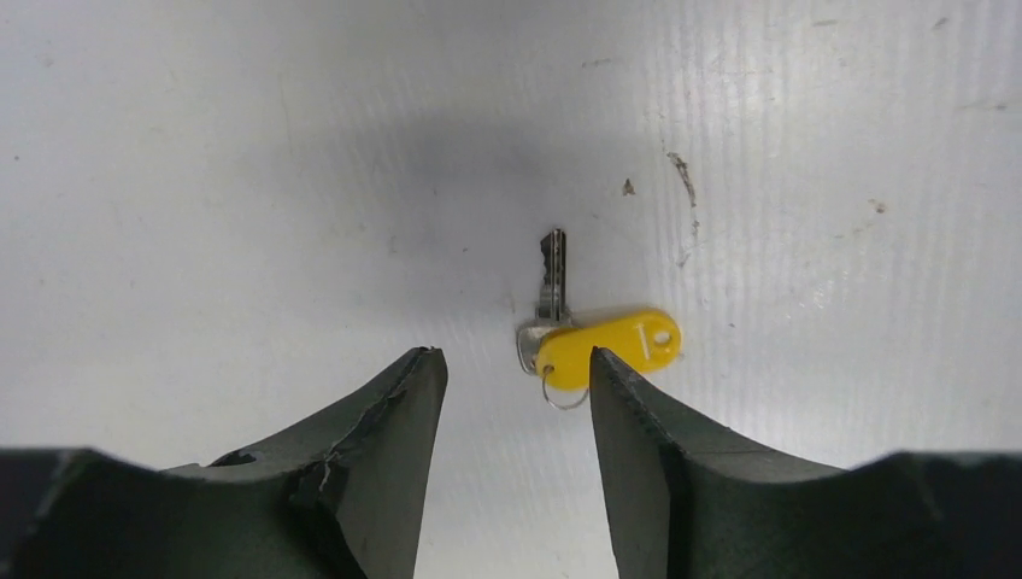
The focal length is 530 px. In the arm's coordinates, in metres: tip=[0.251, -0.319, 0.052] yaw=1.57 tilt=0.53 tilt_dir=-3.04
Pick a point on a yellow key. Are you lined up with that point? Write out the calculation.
Yellow key: pixel (603, 338)
Spot straight below the gripper: (517, 330)
Offset right in the image: about 0.027 m
Offset up in the image: about 0.000 m
Image right, in the arm's axes = (cos(yaw), sin(yaw)) = (cos(1.57), sin(1.57)) = (0.001, 1.000)
Image up, in the arm's axes = (-sin(yaw), cos(yaw)) = (-1.000, 0.001)
Move = offset right * image right + offset up * image up = 0.027 * (0.001, 1.000) + 0.000 * (-1.000, 0.001) = (0.000, 0.027) m
Target = tip + move = (0.251, -0.319) + (0.000, 0.027) = (0.251, -0.292) m
Distance to move = sqrt(0.000^2 + 0.027^2) = 0.027 m
Lined up (within 0.02 m)? 0.027 >= 0.02, so no
